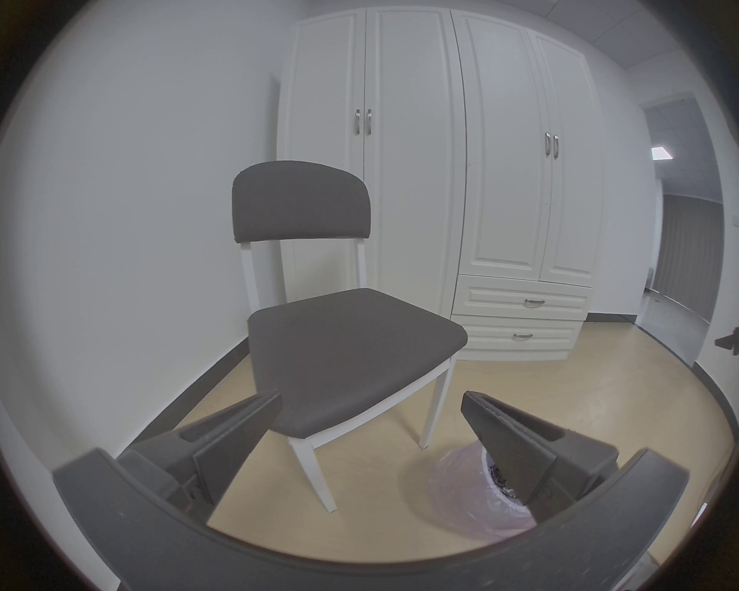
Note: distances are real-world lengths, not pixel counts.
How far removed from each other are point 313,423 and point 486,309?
859 mm

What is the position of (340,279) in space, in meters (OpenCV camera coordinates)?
(-0.126, -0.076, 0.879)

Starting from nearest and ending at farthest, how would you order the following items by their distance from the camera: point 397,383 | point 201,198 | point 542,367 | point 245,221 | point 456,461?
point 397,383
point 456,461
point 245,221
point 201,198
point 542,367

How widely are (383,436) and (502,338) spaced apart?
71.2cm

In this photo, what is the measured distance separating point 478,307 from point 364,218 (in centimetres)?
62.3

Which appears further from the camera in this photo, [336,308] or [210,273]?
[210,273]

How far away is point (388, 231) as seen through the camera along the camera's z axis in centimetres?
77.7

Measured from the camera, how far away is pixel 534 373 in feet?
2.58

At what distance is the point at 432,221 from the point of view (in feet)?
2.41

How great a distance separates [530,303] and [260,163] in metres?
1.13

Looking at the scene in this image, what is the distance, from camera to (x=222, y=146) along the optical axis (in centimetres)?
62.1

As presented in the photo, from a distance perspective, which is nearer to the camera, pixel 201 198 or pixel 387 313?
pixel 387 313

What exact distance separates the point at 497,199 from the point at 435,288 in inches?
17.70

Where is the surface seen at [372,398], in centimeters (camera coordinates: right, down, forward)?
(0.5, 12.8, 23.3)

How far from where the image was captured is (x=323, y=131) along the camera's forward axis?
2.163 ft

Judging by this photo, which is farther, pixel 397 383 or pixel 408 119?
pixel 408 119

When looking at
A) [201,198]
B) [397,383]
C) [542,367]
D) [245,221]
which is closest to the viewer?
[397,383]

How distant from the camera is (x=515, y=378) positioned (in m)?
0.78

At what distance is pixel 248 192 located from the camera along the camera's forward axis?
15.03 inches

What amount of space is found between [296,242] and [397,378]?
2.540ft

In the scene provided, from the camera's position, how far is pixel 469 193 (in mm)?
671

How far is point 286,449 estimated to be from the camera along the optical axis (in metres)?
0.51

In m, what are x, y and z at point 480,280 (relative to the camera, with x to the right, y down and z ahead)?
(0.474, -0.066, 0.774)
